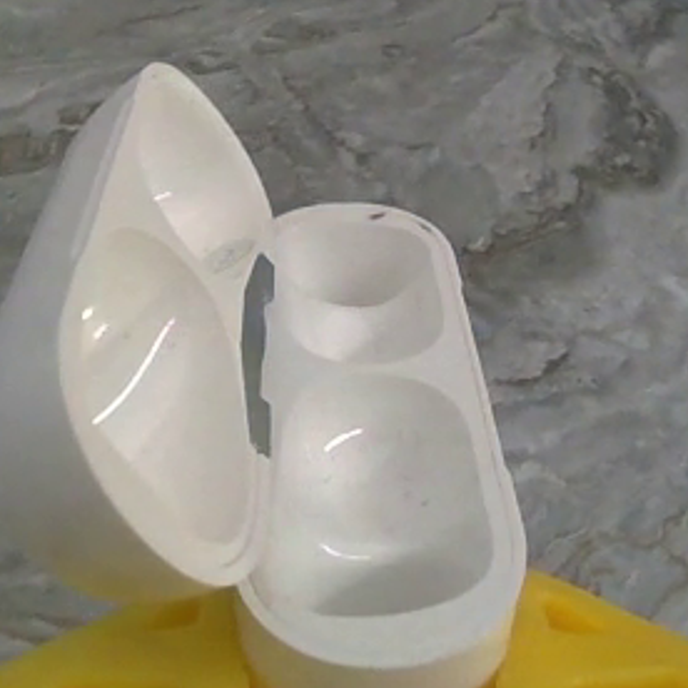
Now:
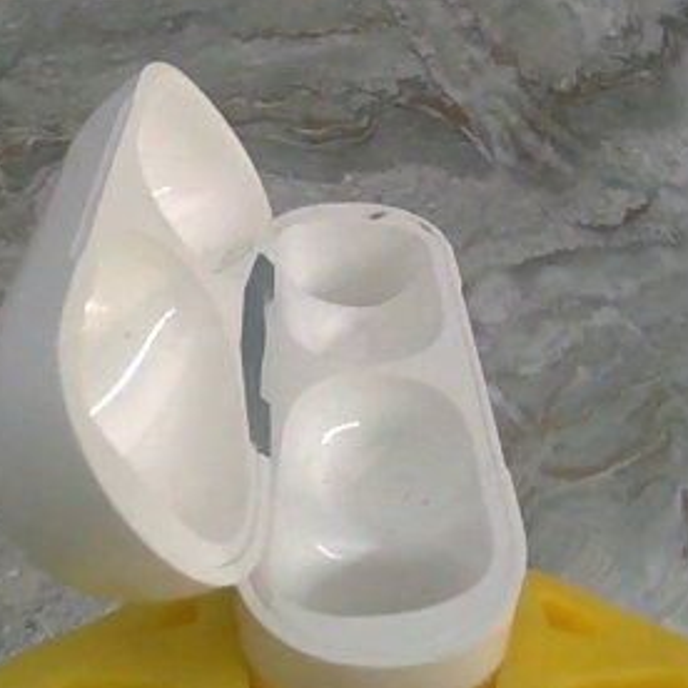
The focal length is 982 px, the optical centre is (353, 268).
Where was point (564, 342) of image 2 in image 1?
hidden
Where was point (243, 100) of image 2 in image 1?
hidden
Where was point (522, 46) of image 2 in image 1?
[436, 211]
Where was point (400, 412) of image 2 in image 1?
moved
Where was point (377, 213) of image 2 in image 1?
moved
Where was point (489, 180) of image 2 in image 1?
hidden
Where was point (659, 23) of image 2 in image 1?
[573, 174]
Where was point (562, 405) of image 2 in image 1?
hidden
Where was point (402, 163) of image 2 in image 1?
hidden
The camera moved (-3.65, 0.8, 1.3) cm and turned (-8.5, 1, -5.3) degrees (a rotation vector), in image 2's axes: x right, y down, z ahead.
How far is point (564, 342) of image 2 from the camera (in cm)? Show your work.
In image 1: hidden, so can't triangulate
Depth by eye ≈ 32.7 cm
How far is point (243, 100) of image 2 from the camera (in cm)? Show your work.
In image 1: hidden, so can't triangulate
Depth by eye ≈ 34.4 cm
